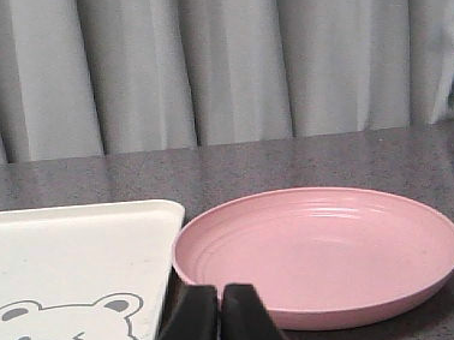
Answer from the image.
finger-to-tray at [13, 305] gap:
33.6 centimeters
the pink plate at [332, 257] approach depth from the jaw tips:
28.3 centimeters
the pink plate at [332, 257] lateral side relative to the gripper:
right
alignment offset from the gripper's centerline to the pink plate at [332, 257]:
8.4 centimeters to the right, then 13.9 centimeters down
